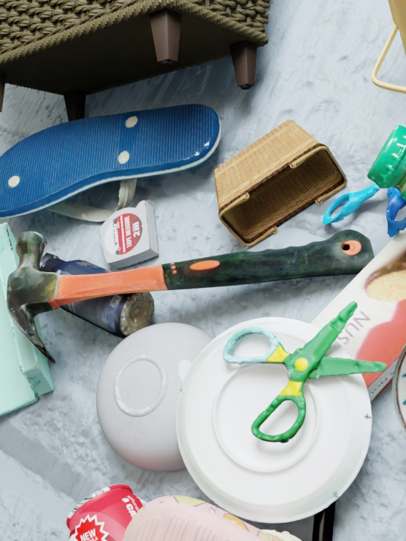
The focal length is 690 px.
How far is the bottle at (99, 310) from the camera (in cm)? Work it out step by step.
Opposite edges: (39, 267), (151, 323)
Real size across the line of sight ≈ 12.7 cm
Size in pixels = √((151 − 39)² + (323 − 267)²) = 125 px
Depth = focal length × real size / size in pixels = 690 × 12.7 / 125 = 70.1 cm
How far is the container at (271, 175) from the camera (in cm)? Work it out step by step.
Opposite edges: (220, 218), (327, 147)
Real size across the line of sight ≈ 12.0 cm
Size in pixels = √((327 − 220)² + (218 − 147)²) = 128 px
Depth = focal length × real size / size in pixels = 690 × 12.0 / 128 = 64.7 cm
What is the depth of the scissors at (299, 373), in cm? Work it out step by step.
Opposite edges: (254, 419), (385, 369)
Real size across the line of sight ≈ 10.5 cm
Size in pixels = √((385 − 254)² + (419 − 369)²) = 140 px
Depth = focal length × real size / size in pixels = 690 × 10.5 / 140 = 51.8 cm
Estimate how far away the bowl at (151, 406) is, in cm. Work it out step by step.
Opposite edges: (169, 322), (138, 467)
Real size across the line of sight ≈ 13.2 cm
Size in pixels = √((169 − 138)² + (467 − 322)²) = 148 px
Depth = focal length × real size / size in pixels = 690 × 13.2 / 148 = 61.5 cm
